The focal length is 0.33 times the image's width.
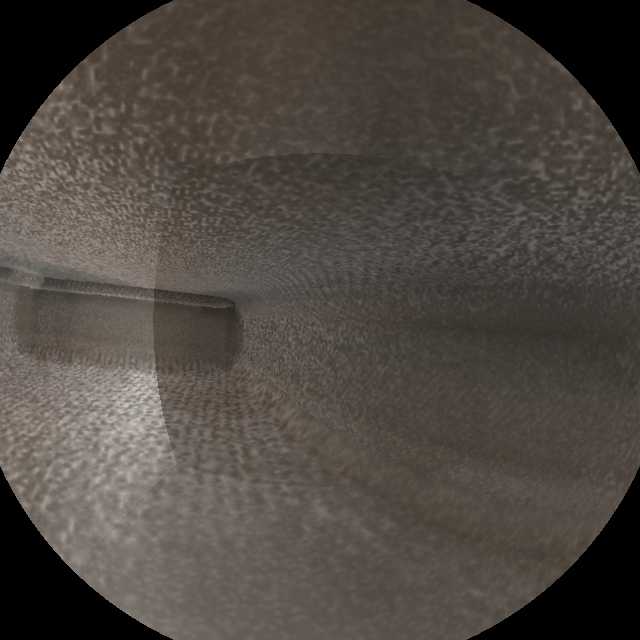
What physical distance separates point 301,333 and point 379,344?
7.17 inches

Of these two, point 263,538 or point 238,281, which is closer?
point 263,538

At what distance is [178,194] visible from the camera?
0.236 feet

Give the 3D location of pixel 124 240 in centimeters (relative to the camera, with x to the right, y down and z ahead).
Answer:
(-16.5, -6.7, 11.6)

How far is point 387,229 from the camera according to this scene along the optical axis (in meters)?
0.104

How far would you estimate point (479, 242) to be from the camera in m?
0.092

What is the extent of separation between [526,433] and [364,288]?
236 mm

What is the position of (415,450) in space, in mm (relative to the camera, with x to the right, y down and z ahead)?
(112, 153, 199)

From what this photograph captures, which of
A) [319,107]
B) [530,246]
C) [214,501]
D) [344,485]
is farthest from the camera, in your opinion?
[344,485]

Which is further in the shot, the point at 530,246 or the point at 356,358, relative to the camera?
the point at 356,358

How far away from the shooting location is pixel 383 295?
0.731ft

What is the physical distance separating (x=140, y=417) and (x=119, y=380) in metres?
0.241

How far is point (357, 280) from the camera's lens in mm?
215

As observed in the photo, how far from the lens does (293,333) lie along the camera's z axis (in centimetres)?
43.2

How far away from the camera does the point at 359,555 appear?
0.336 feet

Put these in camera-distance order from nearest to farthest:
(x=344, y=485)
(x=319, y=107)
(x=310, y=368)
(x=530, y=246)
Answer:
1. (x=319, y=107)
2. (x=530, y=246)
3. (x=344, y=485)
4. (x=310, y=368)

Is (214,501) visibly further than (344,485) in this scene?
No

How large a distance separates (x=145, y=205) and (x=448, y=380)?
0.286m

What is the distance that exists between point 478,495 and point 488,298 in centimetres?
20.0

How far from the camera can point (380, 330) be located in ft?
0.848

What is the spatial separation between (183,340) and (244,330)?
22.9 cm

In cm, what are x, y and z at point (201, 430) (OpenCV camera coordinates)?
(-20.8, 19.4, 29.7)

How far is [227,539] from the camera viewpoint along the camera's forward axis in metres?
0.105
